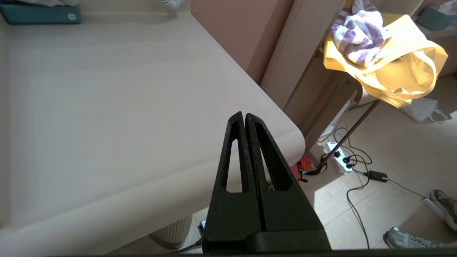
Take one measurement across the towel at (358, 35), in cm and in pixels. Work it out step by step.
Real span ≈ 15.3 cm
Edge pixels: (338, 50), (382, 19)
Span in pixels = √((382 - 338)² + (50 - 19)²) = 54 px
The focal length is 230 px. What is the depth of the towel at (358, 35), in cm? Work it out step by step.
Depth = focal length × real span / span in pixels = 230 × 15.3 / 54 = 65.2 cm
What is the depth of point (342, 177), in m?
1.339
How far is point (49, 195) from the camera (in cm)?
22.9
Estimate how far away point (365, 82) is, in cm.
62.0
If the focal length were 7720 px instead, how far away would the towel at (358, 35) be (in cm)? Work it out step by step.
Depth = focal length × real span / span in pixels = 7720 × 15.3 / 54 = 2187.3 cm
